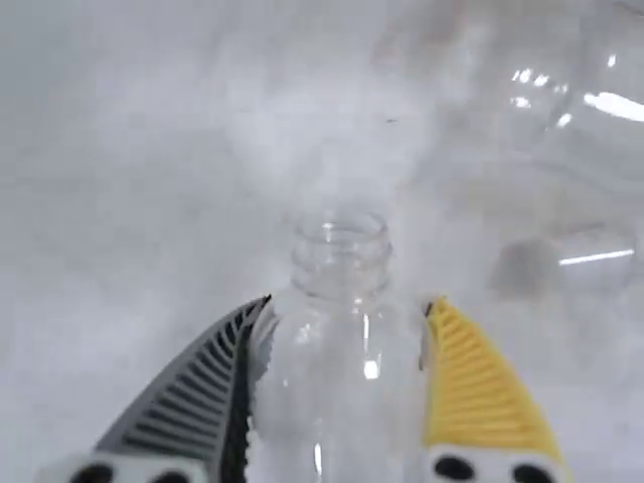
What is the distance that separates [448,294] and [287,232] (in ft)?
0.207

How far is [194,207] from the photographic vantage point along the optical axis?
0.154 meters

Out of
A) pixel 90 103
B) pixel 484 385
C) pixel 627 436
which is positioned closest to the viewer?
pixel 484 385

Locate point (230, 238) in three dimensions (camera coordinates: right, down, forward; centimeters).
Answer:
(-3.2, -0.1, 15.7)

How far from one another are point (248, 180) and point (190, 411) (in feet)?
0.275

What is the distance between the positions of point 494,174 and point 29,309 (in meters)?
0.167

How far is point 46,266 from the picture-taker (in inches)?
6.07

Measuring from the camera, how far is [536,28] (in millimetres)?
149

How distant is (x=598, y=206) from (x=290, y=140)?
4.41 inches

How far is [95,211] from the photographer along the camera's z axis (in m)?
0.151

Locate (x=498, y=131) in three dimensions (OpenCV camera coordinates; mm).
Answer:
(60, -38, 155)

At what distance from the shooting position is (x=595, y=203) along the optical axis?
0.534 feet

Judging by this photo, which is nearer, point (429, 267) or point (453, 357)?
point (453, 357)

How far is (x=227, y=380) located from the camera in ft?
0.320

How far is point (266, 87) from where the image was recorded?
147 mm

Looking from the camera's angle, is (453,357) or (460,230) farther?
(460,230)

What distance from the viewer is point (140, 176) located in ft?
0.493

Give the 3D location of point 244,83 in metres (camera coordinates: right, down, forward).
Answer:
(-0.025, -0.051, 0.146)

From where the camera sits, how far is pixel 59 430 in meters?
0.167

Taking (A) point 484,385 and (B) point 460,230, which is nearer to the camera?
(A) point 484,385

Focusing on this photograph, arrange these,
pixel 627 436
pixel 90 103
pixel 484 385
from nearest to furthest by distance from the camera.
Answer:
pixel 484 385, pixel 90 103, pixel 627 436

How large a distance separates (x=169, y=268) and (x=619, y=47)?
170 mm

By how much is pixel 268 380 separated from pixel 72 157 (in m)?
0.100
